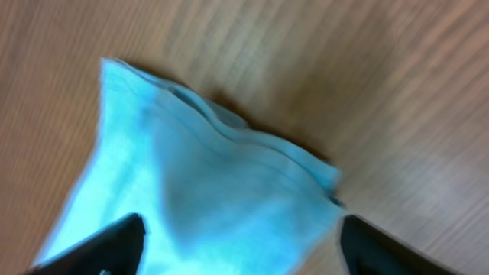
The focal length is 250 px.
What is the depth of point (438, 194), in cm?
14.3
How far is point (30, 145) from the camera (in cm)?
17.9
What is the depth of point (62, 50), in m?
0.16
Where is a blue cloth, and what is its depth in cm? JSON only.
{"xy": [225, 186], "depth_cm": 15.6}
